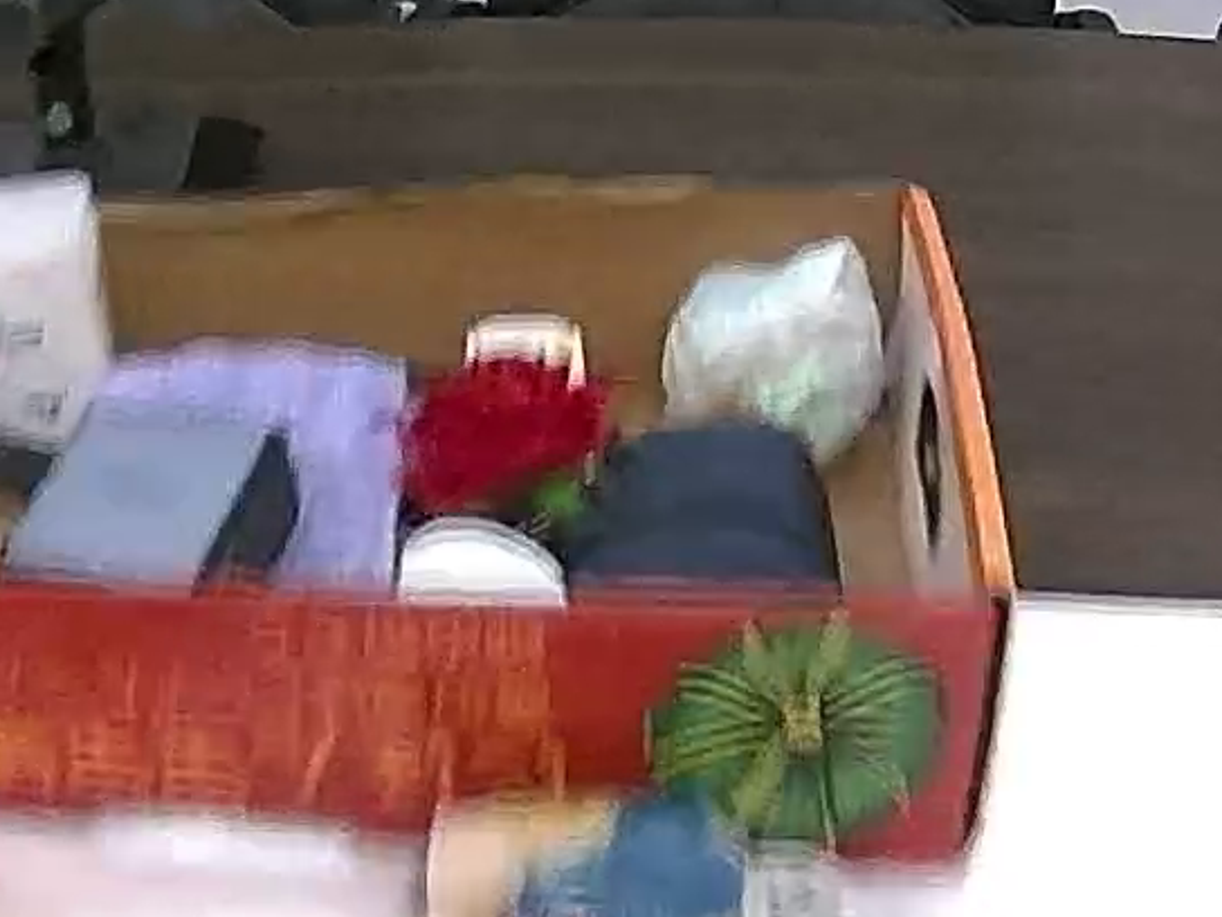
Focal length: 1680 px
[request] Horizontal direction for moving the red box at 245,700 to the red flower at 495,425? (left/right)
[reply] right
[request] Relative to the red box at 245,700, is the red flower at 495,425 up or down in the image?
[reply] up
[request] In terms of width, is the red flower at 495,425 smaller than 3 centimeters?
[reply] No
